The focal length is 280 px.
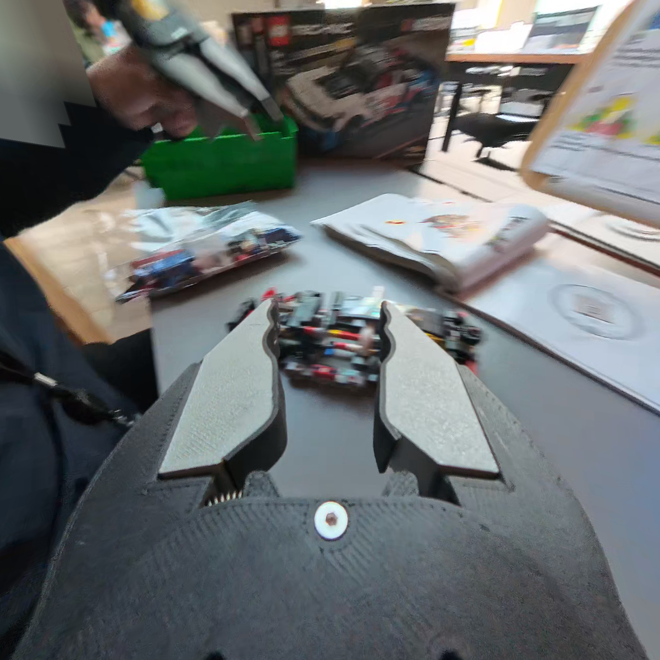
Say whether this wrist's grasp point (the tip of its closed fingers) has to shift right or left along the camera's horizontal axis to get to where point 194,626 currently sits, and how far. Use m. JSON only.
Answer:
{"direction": "left", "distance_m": 0.018}

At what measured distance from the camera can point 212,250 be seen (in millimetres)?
356

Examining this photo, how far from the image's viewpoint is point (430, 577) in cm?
4.3

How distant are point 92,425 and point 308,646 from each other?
300mm

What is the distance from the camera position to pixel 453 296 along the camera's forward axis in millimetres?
332

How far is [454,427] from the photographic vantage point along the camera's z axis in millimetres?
72

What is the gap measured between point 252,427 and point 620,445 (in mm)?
287

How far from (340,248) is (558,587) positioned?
0.41m

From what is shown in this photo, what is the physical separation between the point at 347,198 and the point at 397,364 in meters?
0.54

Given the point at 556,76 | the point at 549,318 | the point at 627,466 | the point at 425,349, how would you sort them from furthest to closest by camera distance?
the point at 556,76 → the point at 549,318 → the point at 627,466 → the point at 425,349

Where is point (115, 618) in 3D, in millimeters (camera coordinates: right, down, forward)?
(-30, 41, 39)

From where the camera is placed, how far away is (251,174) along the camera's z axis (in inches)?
22.06

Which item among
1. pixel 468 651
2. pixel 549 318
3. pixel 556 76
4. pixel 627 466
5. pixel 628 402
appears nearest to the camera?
pixel 468 651

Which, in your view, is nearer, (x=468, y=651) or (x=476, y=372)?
(x=468, y=651)

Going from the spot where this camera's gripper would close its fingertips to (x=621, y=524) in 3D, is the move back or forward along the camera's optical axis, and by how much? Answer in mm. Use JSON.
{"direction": "forward", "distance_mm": 25}

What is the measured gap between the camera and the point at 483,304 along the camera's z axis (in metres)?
0.32

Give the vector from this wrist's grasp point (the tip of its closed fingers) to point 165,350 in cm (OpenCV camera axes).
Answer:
(-17.2, 3.5, 13.8)

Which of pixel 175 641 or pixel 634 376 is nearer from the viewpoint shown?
pixel 175 641

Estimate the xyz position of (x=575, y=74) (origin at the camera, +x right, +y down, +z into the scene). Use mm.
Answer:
(337, -351, 380)

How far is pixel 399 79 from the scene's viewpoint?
2.001 feet

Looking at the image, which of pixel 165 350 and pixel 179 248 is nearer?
pixel 165 350

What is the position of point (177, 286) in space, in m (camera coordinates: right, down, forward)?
(-0.186, -0.054, 0.339)

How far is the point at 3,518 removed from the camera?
6.69 inches

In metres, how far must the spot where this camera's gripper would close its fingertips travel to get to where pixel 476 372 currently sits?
0.18

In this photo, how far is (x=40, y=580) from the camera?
0.18 meters

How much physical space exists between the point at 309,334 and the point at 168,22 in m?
0.35

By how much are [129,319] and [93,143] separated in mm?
1256
